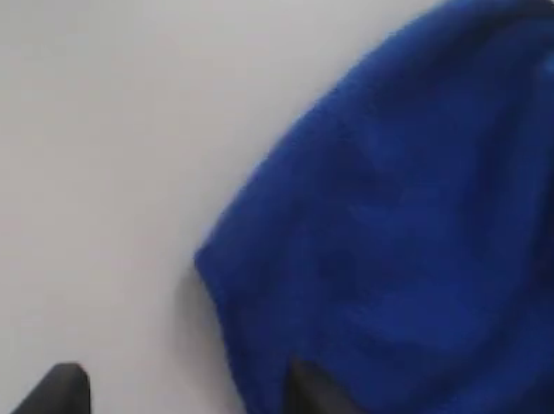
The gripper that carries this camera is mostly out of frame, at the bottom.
Is it a move to the right to line the TCP up with the blue towel seen at (427, 241)?
Answer: Yes.
Camera-to-blue towel seen at (427, 241) range (centimetres)? Tell me briefly.
Answer: That's 20.4 centimetres.
